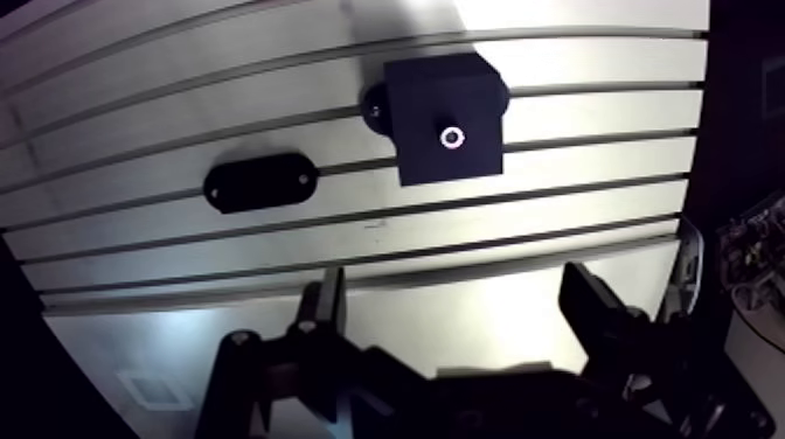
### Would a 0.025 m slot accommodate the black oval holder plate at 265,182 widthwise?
no

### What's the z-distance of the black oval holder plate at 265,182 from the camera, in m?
0.370 m

